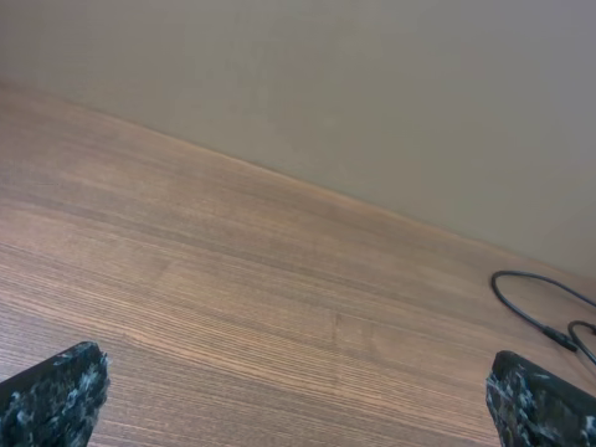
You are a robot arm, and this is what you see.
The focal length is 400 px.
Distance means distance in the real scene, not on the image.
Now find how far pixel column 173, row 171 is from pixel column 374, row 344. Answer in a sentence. In the real scene, pixel column 374, row 344 and pixel column 173, row 171 are separated by 0.326 m, point to point.
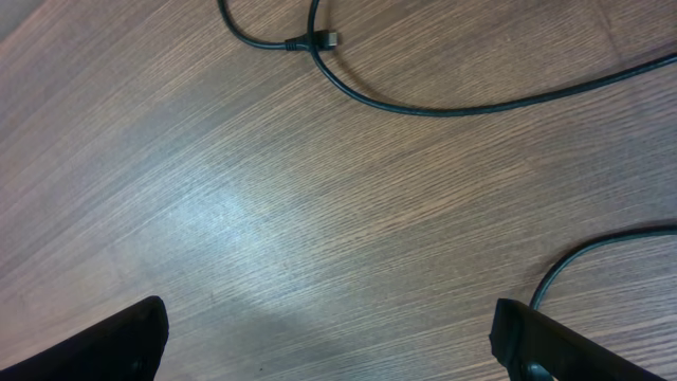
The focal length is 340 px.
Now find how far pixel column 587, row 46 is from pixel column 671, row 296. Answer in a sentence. In the real scene, pixel column 671, row 296 and pixel column 587, row 46 are separated by 0.176 m, point to point.
